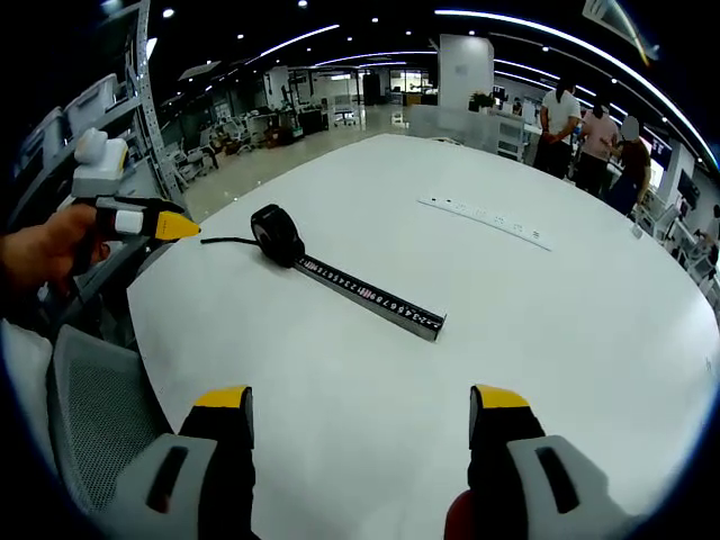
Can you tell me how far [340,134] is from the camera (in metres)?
4.118

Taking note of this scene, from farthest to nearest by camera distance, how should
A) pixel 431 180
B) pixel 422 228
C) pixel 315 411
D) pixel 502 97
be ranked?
pixel 502 97 > pixel 431 180 > pixel 422 228 > pixel 315 411

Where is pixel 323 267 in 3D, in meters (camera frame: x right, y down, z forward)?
(-0.058, -0.014, 0.333)

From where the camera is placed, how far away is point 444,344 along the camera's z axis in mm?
250

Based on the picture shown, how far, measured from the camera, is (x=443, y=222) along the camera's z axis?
41.9cm

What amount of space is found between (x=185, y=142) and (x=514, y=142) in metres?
6.077

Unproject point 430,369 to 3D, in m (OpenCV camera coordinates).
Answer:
(0.070, 0.098, 0.231)

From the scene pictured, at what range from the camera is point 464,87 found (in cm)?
376.5

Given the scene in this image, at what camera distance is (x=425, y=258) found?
0.351 metres

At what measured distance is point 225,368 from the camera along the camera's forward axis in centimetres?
23.7

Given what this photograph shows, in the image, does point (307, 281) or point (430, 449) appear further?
point (307, 281)

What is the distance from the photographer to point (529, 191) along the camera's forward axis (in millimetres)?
533

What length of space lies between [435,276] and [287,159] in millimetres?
3682

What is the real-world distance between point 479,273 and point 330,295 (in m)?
0.218

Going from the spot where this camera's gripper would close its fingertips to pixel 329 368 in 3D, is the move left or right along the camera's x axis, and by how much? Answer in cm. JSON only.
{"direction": "left", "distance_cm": 4.2}

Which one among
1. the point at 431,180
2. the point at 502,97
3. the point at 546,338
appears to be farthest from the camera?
the point at 502,97

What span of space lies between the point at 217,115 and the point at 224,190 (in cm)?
321.1

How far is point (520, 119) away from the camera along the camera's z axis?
1912 mm

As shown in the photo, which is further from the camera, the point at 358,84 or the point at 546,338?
the point at 358,84

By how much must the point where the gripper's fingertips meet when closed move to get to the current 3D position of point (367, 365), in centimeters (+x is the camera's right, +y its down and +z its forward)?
(-0.1, 3.2, 11.5)

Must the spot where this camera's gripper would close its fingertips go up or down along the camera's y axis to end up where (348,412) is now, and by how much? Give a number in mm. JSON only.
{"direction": "down", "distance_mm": 70}

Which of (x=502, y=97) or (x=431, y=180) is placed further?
(x=502, y=97)

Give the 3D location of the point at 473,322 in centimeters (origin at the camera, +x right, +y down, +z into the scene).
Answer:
(13.3, 5.6, 26.7)

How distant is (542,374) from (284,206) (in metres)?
0.561

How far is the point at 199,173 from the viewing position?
11.222 ft

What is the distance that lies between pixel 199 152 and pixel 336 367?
4.900 meters

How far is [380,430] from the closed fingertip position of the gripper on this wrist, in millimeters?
105
